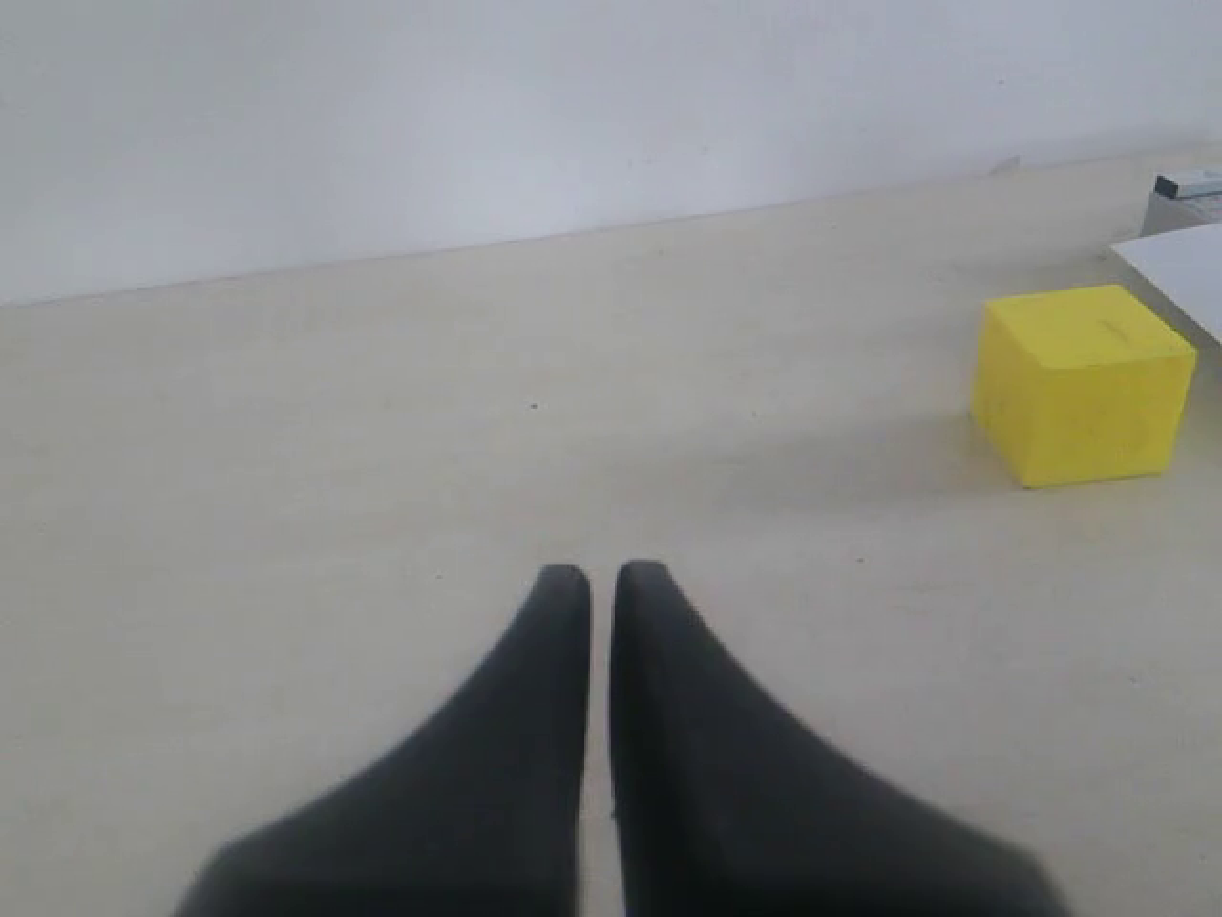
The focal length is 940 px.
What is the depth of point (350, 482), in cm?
44.5
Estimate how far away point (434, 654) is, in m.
0.35
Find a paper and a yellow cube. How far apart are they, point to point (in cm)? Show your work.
Paper: at (1182, 268), depth ≈ 47.4 cm
Yellow cube: at (1083, 383), depth ≈ 37.0 cm
Gap across the image ≈ 11.8 cm
Depth gap = 47.4 − 37.0 = 10.4 cm
Total distance = √(gap across the image² + depth gap²) = √(11.8² + 10.4²) = 15.7 cm
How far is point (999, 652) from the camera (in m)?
0.33
